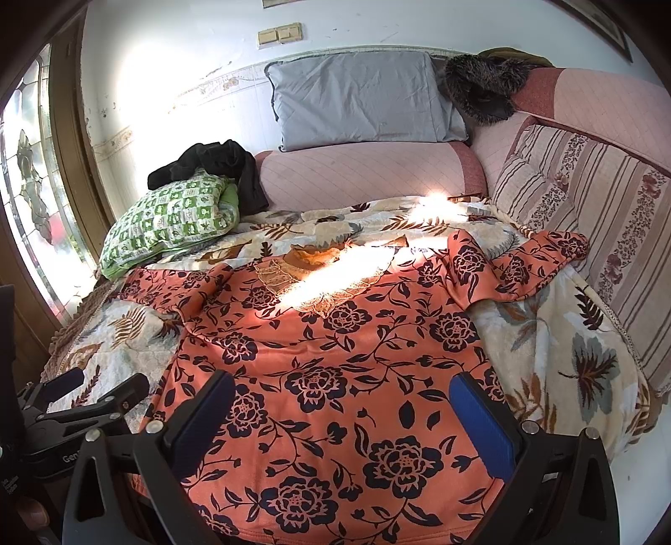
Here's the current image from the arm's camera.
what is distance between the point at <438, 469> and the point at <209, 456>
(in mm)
255
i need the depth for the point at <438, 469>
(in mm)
202
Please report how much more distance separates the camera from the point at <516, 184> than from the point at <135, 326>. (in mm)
116
